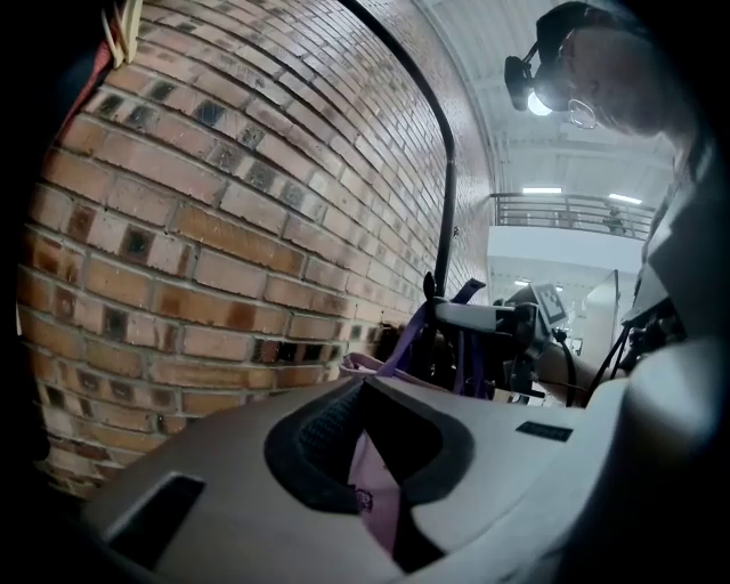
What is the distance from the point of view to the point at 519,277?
3529 millimetres

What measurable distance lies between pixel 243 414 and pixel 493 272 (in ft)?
15.997

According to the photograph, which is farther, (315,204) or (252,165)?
(315,204)

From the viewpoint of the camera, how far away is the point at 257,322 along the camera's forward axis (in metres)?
0.286

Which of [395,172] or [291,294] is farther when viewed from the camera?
[395,172]

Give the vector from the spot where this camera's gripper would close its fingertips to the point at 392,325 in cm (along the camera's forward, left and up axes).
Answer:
(51.7, -9.2, -7.3)

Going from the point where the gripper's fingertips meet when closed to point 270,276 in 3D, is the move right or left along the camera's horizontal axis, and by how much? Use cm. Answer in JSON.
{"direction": "left", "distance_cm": 18.4}

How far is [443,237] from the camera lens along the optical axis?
0.286 meters

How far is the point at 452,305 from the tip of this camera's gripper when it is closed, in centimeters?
13.4

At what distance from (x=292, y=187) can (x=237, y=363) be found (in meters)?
0.352

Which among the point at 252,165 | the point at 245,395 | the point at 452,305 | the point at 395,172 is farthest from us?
the point at 395,172

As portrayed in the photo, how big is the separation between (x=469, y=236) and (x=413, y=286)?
3.946 ft

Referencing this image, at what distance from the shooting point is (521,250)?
258.5cm

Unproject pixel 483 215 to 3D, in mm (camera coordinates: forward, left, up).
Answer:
(2157, -1747, 1148)

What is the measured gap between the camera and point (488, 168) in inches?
112.23

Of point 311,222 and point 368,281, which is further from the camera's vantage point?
point 368,281

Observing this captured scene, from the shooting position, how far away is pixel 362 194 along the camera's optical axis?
1.398ft

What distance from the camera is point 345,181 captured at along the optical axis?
0.380 metres

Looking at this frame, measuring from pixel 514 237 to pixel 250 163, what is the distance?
160.31 inches

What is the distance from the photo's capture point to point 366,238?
1.523 feet

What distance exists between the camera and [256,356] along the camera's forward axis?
289 millimetres

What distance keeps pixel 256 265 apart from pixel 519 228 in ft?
13.827

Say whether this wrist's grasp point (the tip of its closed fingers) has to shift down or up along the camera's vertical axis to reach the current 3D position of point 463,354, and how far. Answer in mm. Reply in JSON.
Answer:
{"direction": "down", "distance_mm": 30}

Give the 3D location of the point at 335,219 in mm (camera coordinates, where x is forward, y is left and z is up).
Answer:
(380, 70, 168)

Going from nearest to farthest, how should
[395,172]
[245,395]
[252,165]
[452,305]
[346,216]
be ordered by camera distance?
[452,305], [252,165], [245,395], [346,216], [395,172]

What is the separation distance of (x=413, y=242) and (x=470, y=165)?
64.73 inches

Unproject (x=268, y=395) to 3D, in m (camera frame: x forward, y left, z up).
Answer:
(0.311, 0.211, -0.225)
